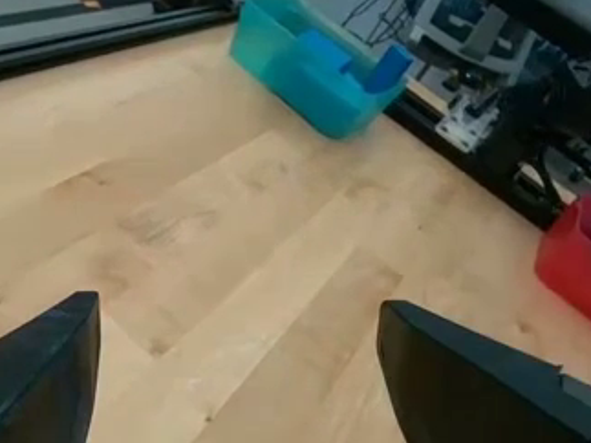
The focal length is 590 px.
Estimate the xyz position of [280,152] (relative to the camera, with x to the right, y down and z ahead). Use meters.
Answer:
(-0.017, -0.069, 0.603)

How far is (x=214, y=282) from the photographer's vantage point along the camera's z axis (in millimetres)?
426

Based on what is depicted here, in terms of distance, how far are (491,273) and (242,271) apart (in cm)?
30.4

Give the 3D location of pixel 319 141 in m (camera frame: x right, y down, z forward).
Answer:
(0.023, -0.086, 0.660)

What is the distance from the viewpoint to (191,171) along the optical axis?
50.7 cm

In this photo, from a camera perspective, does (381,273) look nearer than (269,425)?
No

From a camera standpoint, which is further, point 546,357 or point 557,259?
point 557,259

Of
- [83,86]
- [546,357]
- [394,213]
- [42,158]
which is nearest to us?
[42,158]

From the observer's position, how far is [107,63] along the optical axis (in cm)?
56.0

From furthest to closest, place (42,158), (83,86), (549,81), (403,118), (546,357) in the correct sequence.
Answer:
(403,118), (549,81), (546,357), (83,86), (42,158)

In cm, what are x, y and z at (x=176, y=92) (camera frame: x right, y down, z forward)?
(-12.1, -13.0, 58.8)

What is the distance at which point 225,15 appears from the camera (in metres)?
0.749

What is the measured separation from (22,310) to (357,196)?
1.229 feet

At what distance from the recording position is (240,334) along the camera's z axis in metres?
0.404

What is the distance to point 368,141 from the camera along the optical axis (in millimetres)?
722

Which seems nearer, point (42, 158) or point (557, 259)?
point (42, 158)

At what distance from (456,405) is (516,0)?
4.165 ft

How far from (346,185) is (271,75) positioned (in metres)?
0.163

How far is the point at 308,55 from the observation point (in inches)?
25.84

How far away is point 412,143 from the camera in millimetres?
786

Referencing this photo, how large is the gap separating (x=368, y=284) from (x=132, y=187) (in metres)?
0.215

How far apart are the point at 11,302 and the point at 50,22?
2.230 meters

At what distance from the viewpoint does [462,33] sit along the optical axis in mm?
2723
